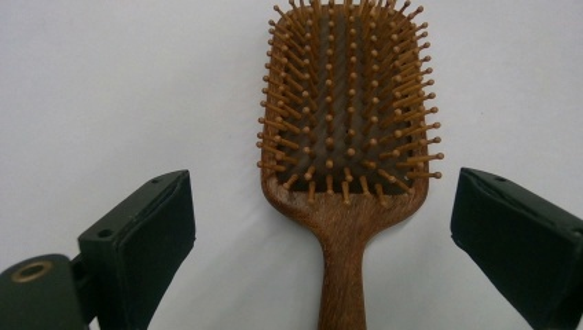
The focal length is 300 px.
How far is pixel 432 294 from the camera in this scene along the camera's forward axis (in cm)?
13.8

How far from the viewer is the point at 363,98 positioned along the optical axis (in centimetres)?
14.6

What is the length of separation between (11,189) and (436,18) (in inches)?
10.78

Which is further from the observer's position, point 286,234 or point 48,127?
point 48,127

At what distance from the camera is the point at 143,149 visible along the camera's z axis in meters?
0.17

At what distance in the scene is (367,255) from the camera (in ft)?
0.48

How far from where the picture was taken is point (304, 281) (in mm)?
144

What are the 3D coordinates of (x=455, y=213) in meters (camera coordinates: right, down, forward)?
(0.051, 0.015, 0.093)

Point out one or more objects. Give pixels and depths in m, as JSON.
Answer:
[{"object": "hairbrush", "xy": [347, 158], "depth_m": 0.138}]

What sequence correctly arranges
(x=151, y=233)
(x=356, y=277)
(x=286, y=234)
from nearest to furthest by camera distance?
1. (x=151, y=233)
2. (x=356, y=277)
3. (x=286, y=234)

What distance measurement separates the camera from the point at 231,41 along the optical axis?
19.3 cm

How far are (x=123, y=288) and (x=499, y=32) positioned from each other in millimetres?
231

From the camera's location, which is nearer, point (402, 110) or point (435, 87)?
point (402, 110)

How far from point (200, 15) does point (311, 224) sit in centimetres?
16.1

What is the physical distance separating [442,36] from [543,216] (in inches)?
6.13

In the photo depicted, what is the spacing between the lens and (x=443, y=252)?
0.14m

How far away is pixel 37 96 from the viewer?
18.7cm

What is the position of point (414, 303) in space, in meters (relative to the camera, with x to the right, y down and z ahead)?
(0.057, 0.064, 0.138)
